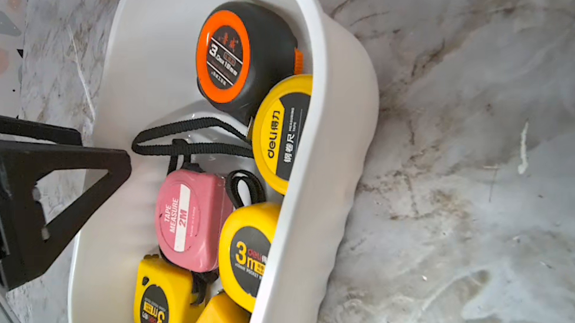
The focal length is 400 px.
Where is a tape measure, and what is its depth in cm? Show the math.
Pixel: (248, 56)
Endpoints: (203, 94), (281, 17)
Size in the image = sqrt((281 - 203)^2 + (94 - 17)^2) = 110 px
Physical size ≈ 5.7 cm
Depth = focal length * physical size / size in the image = 400 * 5.7 / 110 = 20.7 cm
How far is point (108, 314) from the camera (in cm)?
26.3
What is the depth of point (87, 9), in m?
0.410
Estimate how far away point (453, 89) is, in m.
0.168
